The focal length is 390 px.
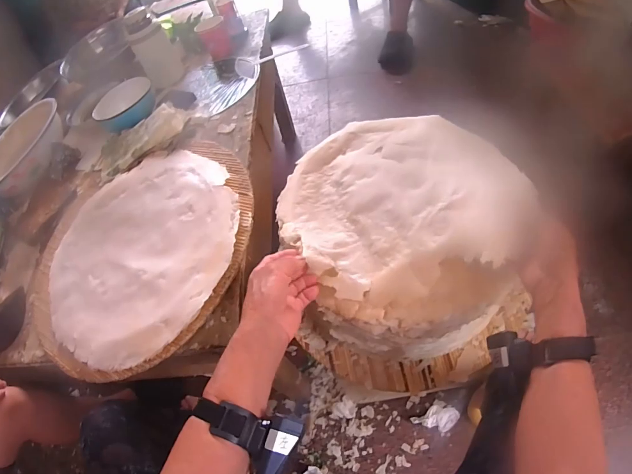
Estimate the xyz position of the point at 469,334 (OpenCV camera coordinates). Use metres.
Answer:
(0.241, 0.150, 0.569)

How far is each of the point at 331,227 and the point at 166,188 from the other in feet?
0.850

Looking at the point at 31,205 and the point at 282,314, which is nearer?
the point at 282,314

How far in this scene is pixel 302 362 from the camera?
2.828ft

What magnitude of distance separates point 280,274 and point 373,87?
115.9 cm

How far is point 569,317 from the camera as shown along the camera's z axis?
32.2 centimetres

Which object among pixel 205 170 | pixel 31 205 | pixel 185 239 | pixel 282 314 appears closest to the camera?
pixel 282 314

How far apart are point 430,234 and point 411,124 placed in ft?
0.697

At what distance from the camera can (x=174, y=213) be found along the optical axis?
53.4cm

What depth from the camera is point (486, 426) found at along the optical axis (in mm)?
371

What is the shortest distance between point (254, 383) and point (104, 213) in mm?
394

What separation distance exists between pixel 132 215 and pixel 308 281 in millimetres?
292

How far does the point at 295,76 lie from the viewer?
1.511 m

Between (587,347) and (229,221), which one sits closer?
(587,347)

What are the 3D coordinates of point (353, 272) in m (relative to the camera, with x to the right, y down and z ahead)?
(0.047, 0.045, 0.488)

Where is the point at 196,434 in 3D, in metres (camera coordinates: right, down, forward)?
(-0.115, 0.179, 0.318)

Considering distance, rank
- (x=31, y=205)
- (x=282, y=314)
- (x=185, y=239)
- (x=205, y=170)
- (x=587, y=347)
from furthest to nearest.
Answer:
(x=31, y=205), (x=205, y=170), (x=185, y=239), (x=282, y=314), (x=587, y=347)

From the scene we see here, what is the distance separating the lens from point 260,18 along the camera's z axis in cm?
89.2

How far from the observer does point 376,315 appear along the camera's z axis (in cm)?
47.3

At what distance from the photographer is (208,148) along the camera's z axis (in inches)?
24.64

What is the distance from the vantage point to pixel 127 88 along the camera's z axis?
2.256ft

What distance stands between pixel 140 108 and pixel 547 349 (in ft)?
2.568

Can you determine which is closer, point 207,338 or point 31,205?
point 207,338
